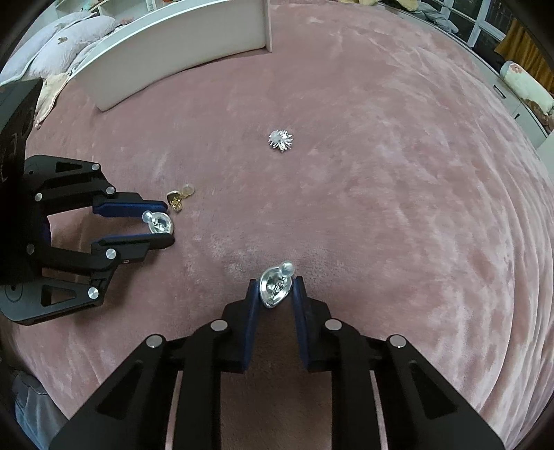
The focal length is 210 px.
The spot at pixel x=315, y=231 — depth?
13.6 cm.
Please estimate how far the spot at pixel x=160, y=277 lies from the spot at pixel x=140, y=108.
22.6 cm.
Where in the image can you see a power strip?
Not visible.
Locate a matching silver earring and estimate the distance from the camera (centimetres).
x=274, y=288, 12.0 cm
